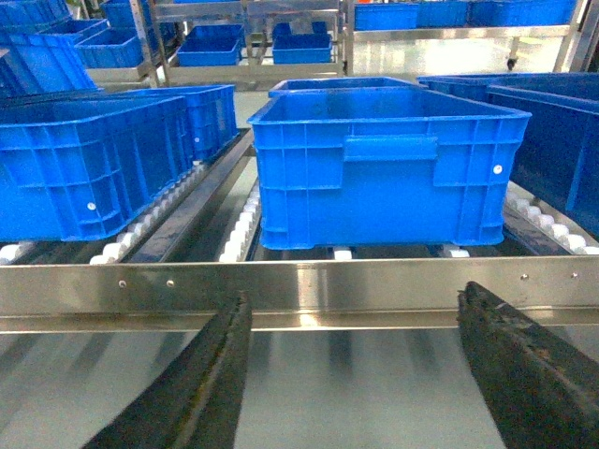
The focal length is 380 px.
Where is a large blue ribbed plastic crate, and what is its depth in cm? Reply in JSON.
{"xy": [400, 164], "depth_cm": 42.9}
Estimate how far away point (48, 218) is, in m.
0.51
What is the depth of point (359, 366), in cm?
76.2
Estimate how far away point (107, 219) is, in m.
0.52
